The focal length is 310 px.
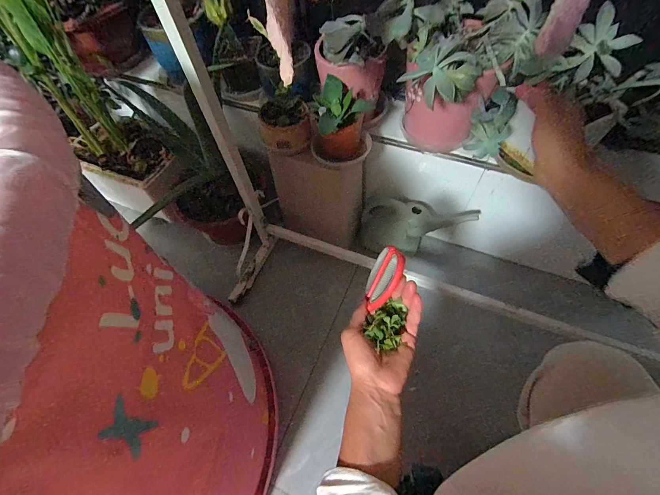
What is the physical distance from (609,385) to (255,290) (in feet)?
2.38

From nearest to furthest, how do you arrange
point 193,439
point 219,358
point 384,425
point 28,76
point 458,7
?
1. point 384,425
2. point 193,439
3. point 219,358
4. point 458,7
5. point 28,76

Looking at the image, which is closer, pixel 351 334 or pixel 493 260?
pixel 351 334

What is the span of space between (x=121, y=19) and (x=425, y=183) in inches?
35.07

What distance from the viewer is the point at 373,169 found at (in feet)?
2.49

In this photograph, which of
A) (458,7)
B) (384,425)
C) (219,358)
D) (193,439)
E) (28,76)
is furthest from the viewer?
(28,76)

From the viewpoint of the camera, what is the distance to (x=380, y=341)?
0.37m

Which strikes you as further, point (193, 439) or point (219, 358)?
point (219, 358)

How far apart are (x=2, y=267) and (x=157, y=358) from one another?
0.23 metres

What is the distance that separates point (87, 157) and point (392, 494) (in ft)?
3.27

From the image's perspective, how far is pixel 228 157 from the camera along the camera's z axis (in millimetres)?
613

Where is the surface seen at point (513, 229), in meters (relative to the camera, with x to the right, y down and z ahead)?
(0.451, -0.043, 0.756)

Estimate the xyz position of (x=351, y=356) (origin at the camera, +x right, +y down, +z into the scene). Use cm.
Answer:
(2.6, 12.9, 36.3)

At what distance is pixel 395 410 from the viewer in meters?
0.34

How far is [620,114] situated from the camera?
0.52 meters

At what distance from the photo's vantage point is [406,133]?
68.2 cm

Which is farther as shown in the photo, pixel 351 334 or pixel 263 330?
pixel 263 330

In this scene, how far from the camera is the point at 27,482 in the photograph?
0.619 feet

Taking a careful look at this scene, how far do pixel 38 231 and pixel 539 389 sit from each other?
606 millimetres

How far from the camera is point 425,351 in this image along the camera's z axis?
0.74 metres

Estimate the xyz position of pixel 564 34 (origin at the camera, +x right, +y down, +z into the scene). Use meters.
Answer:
(0.140, -0.128, 0.183)

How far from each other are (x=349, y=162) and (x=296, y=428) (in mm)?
601

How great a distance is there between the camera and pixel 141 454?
0.28 metres
